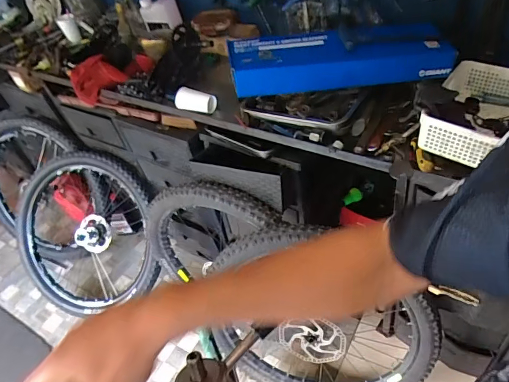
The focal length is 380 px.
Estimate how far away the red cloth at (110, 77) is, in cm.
129.7
